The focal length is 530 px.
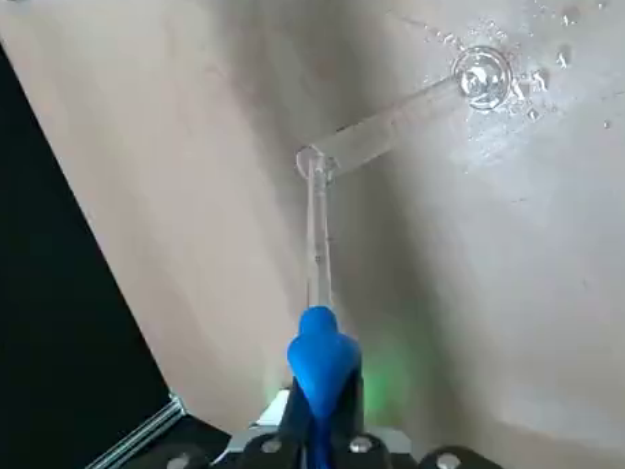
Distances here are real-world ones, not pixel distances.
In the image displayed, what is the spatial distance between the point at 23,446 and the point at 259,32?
47.37 inches

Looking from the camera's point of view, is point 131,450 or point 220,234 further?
point 131,450

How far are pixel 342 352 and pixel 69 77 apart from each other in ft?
3.816

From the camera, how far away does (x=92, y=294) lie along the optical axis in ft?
4.808

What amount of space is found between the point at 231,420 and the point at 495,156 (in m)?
1.075

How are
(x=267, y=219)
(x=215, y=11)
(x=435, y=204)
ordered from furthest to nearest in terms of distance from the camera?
(x=267, y=219) → (x=215, y=11) → (x=435, y=204)

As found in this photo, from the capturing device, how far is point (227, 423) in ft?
4.563

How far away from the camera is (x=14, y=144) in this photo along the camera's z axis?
1.336m

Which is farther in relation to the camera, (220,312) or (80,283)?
(80,283)

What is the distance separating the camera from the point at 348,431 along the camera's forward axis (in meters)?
0.119

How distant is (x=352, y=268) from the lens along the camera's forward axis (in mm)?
760

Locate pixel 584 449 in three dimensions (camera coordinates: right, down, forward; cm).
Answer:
(32.1, 25.4, 60.5)

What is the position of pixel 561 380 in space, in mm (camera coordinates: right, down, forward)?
(284, 168, 586)

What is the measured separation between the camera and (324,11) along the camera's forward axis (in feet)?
1.931

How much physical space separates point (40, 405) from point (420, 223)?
3.868ft

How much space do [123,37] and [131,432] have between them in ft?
3.589

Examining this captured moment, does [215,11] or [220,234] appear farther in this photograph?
[220,234]

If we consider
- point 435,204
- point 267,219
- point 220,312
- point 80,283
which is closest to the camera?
point 435,204

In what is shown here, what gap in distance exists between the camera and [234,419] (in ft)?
4.407

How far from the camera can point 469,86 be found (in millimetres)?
505

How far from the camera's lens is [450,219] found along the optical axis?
59.5 cm

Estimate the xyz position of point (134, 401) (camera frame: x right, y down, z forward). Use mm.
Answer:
(-492, 465, 1540)

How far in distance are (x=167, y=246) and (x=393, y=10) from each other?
0.791 metres
